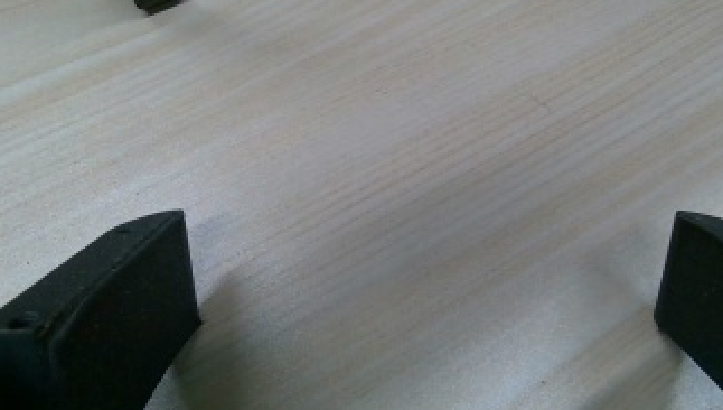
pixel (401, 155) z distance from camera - 4.5 in.
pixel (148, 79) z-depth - 5.0 in.
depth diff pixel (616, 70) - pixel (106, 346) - 2.4 in.
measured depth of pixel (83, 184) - 4.5 in.
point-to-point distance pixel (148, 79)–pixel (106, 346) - 3.3 in.
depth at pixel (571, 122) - 4.6 in.
